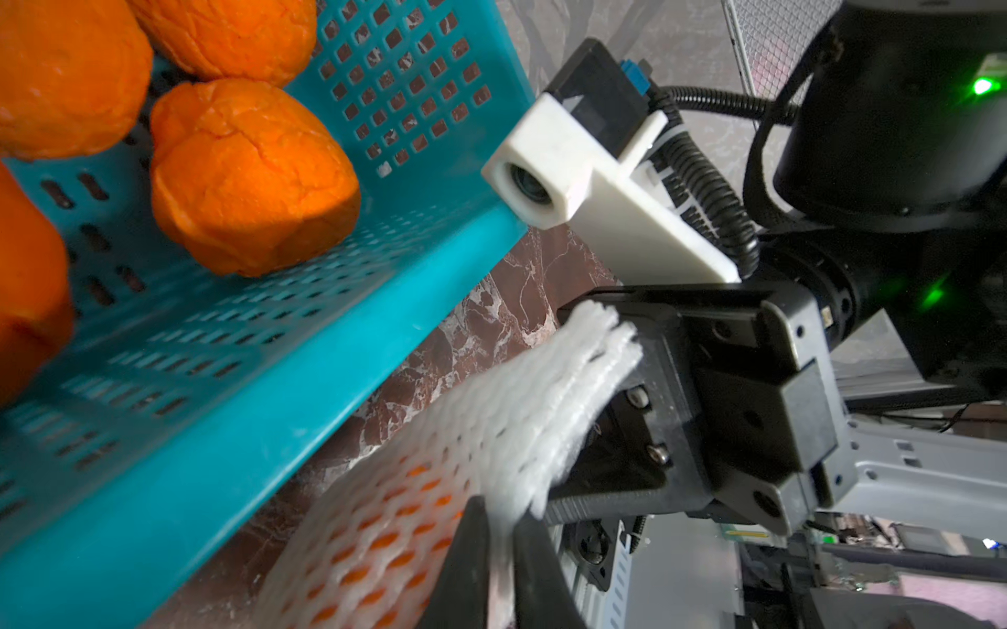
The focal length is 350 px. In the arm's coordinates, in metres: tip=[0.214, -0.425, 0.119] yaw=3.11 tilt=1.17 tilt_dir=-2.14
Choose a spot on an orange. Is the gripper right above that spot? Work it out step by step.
Orange: pixel (381, 543)
Going straight down, the gripper lands at: (319, 505)
Offset right in the image ≈ -0.025 m (as if seen from straight overhead; perspective puts the point's pixel right of the landing spot)
Offset up in the image ≈ -0.006 m
Image right, in the arm's axes = (cos(yaw), sin(yaw)) = (cos(3.11), sin(3.11)) = (-1.000, 0.032)
Image up, in the arm's axes = (-sin(yaw), cos(yaw)) = (-0.032, -1.000)
Move = offset right × image right + offset up × image up = -0.025 × (-1.000, 0.032) + (-0.006) × (-0.032, -1.000) = (0.025, 0.005) m
New position = tip + move = (0.214, -0.425) + (0.025, 0.005) = (0.239, -0.420) m
Distance to move = √(0.025² + 0.005²) = 0.025 m
Lined up (within 0.02 m)? 0.025 ≥ 0.02, so no
